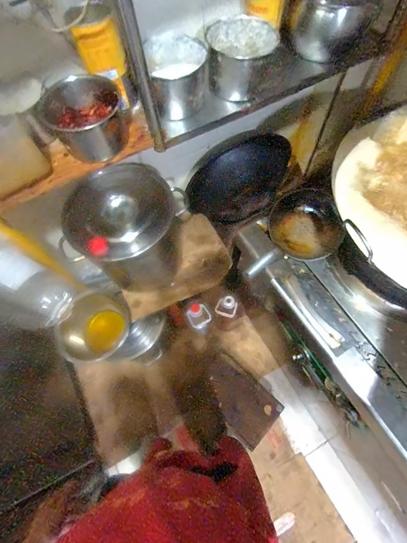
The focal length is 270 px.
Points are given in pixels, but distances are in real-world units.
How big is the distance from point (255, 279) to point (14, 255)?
0.965 metres

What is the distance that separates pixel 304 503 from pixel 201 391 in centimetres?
59.5

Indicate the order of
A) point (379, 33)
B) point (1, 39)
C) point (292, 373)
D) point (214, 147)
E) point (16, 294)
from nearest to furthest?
point (1, 39) → point (379, 33) → point (16, 294) → point (214, 147) → point (292, 373)

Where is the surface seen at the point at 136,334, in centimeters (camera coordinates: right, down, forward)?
(-28.4, 26.7, 113.6)

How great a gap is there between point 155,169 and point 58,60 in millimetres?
434

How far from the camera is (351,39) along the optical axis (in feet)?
2.382

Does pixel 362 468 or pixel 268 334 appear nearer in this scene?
pixel 362 468

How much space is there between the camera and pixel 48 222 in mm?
1000

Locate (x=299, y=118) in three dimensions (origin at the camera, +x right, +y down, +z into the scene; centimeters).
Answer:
(42.3, -67.0, 118.3)

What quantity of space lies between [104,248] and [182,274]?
349 millimetres

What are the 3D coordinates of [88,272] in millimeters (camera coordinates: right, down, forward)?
(-531, 5, 1243)

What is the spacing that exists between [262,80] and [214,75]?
13.6cm

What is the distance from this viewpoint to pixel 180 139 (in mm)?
722

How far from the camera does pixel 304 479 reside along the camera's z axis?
1.131 metres

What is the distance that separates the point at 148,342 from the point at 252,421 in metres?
0.577

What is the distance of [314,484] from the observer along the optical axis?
1.122 meters

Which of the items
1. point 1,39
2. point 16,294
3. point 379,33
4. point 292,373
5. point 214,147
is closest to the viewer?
point 1,39

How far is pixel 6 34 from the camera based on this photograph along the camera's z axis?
0.562 meters

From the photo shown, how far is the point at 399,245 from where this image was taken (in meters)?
0.575

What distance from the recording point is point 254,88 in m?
0.735

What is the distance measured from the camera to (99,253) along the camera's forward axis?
34.41 inches

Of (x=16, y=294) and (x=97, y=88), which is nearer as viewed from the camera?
(x=97, y=88)
